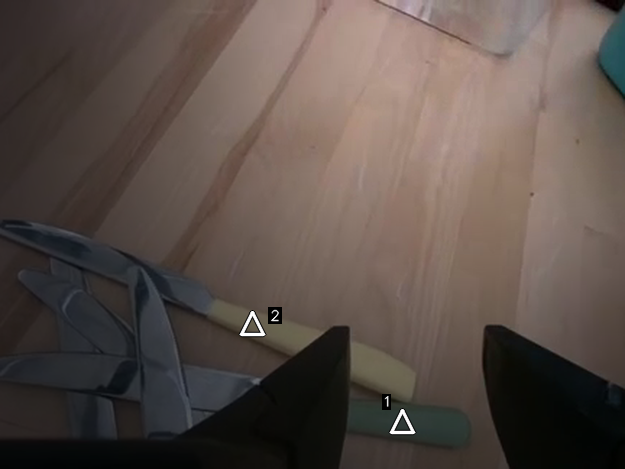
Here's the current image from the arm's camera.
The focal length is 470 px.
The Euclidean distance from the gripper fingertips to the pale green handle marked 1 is 0.13 m.
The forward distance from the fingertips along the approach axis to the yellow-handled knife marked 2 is 0.11 m.
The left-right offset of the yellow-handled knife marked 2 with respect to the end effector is 0.07 m to the left.
